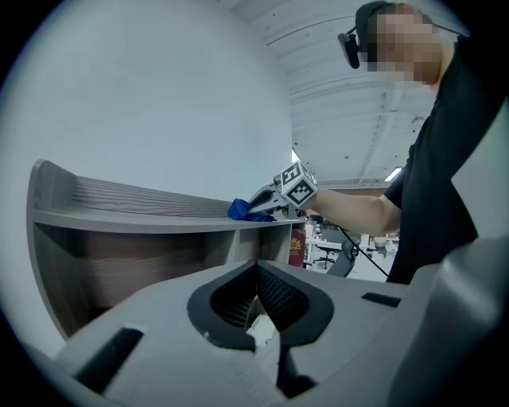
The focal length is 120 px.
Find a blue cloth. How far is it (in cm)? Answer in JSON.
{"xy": [239, 208], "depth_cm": 33.0}
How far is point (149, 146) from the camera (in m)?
0.21
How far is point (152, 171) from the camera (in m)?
0.22
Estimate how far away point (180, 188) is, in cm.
27.1
